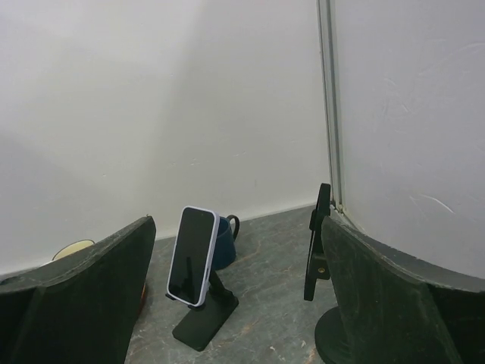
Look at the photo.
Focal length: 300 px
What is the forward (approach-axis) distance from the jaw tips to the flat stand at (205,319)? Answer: Approximately 7.2 centimetres
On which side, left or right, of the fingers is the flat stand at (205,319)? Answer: Left
